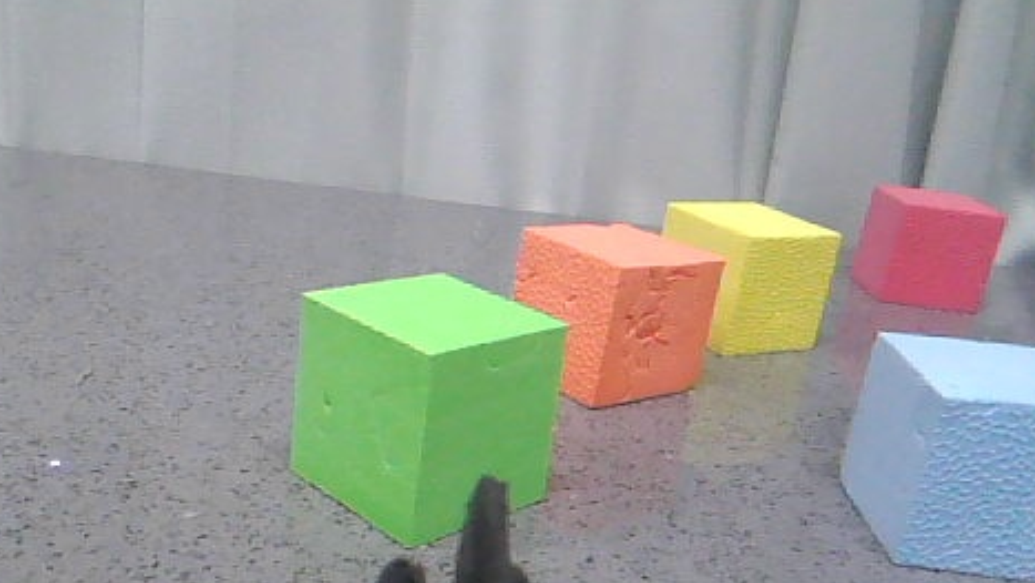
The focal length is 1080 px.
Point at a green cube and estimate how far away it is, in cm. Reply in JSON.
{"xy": [424, 402], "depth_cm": 30.3}
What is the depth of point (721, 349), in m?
0.523
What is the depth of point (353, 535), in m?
0.322
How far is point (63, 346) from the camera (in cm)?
43.3
